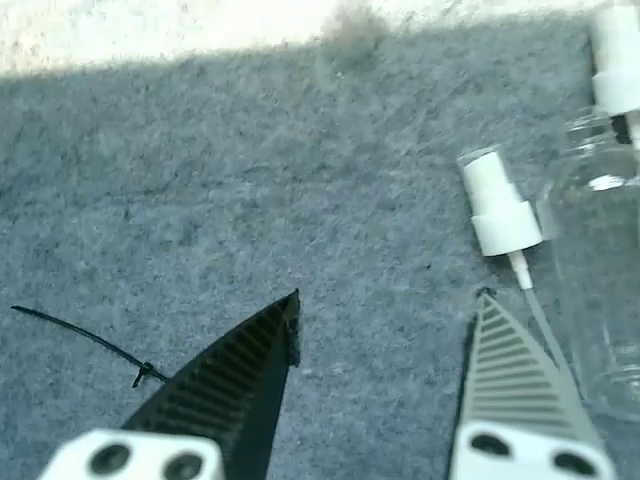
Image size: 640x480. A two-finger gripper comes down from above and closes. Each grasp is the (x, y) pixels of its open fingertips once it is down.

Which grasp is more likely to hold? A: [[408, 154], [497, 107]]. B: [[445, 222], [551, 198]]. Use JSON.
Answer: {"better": "B", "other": "misses"}

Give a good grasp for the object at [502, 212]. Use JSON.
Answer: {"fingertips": [[438, 218], [548, 183]]}

